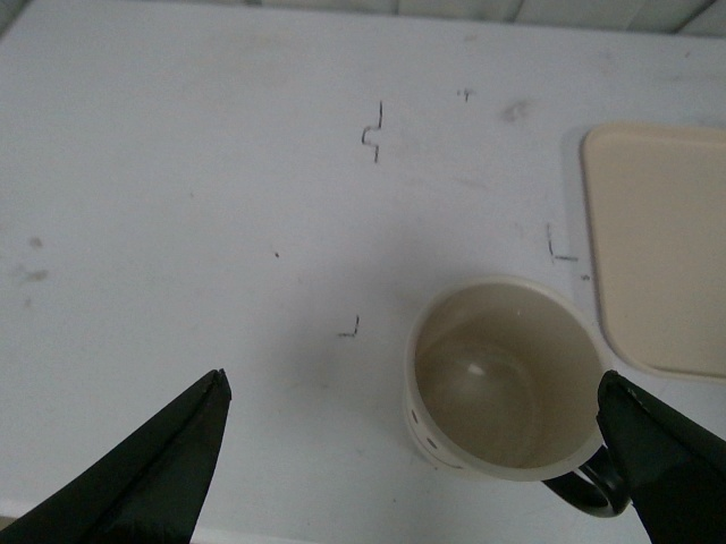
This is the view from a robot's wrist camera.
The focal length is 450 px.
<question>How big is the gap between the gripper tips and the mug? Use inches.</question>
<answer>I'd put it at 7.8 inches.</answer>
